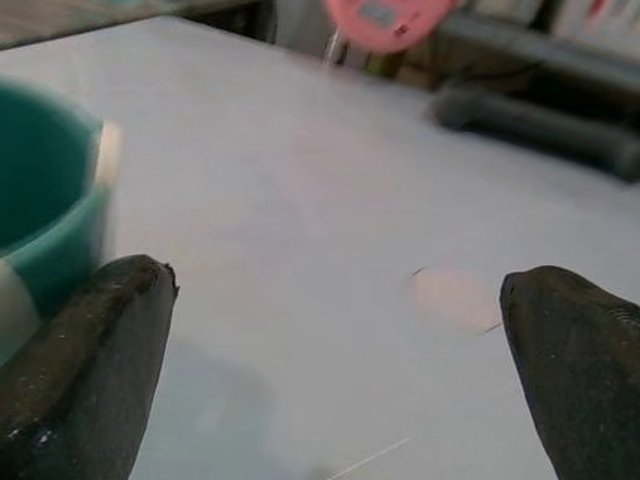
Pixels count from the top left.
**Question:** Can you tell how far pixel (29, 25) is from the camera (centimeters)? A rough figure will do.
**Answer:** 46cm

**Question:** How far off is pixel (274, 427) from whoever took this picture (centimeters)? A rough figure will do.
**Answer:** 17cm

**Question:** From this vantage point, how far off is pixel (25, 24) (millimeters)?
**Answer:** 456mm

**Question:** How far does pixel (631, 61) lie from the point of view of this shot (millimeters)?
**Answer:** 508mm

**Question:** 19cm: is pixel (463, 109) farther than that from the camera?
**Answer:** yes

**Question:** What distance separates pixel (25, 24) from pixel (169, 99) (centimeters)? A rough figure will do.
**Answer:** 19cm

